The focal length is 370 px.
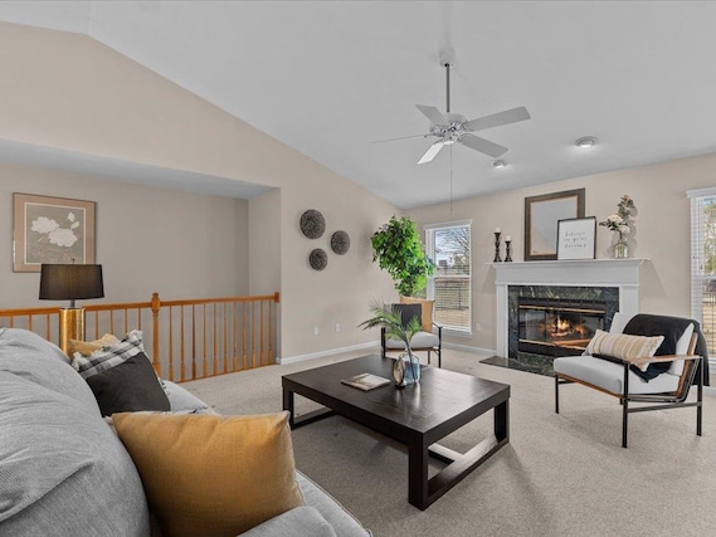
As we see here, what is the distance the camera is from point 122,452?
89 centimetres

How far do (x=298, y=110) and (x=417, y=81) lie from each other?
1397 millimetres

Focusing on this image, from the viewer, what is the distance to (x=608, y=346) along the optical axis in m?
3.04

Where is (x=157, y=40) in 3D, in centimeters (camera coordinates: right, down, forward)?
(-176, -202, 339)

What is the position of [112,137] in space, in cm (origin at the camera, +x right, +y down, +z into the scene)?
(-233, -125, 367)

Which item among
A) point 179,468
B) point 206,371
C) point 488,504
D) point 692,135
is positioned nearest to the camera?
point 179,468

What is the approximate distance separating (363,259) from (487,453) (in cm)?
380

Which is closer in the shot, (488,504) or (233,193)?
(488,504)

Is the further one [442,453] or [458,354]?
[458,354]

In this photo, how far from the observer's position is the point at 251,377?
4.37m

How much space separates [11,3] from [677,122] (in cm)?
554

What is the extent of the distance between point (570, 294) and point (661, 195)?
1.43 meters

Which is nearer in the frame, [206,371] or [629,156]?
[629,156]

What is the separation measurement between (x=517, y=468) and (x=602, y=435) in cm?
89

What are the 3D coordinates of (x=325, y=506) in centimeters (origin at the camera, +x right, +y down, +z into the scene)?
(-10, 77, 121)

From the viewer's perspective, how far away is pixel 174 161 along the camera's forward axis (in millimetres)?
4002

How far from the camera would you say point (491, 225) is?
531 cm

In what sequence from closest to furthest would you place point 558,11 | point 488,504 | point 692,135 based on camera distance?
point 488,504, point 558,11, point 692,135

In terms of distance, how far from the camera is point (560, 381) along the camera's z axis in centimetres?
320

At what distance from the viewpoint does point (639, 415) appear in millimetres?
3019

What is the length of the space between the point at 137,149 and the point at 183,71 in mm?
887

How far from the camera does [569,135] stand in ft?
11.8

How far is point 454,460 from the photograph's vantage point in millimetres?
2331
